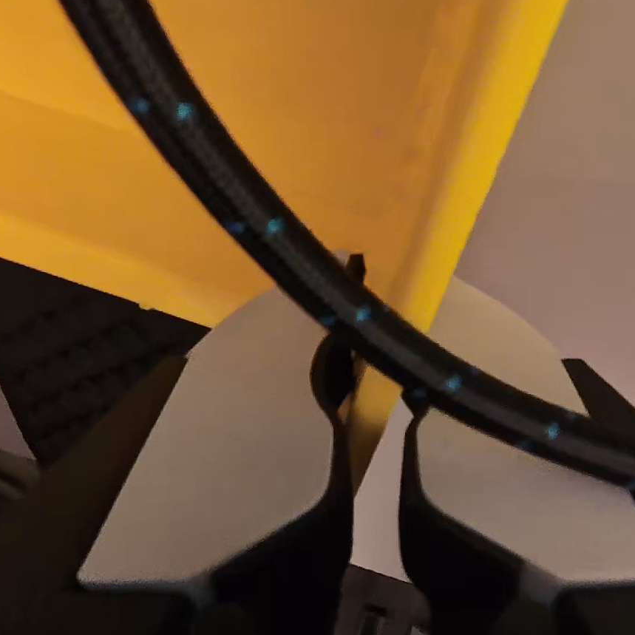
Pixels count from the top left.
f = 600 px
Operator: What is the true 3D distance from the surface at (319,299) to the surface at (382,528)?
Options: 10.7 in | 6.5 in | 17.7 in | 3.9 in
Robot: 10.7 in
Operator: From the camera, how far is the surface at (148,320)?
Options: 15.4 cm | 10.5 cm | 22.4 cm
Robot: 22.4 cm
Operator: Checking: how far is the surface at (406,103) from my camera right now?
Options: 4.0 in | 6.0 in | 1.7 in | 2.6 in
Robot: 6.0 in
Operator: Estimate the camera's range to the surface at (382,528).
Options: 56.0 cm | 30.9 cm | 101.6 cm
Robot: 30.9 cm
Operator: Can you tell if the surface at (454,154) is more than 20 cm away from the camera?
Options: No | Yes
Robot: No
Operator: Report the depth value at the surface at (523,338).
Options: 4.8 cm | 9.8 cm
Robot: 9.8 cm
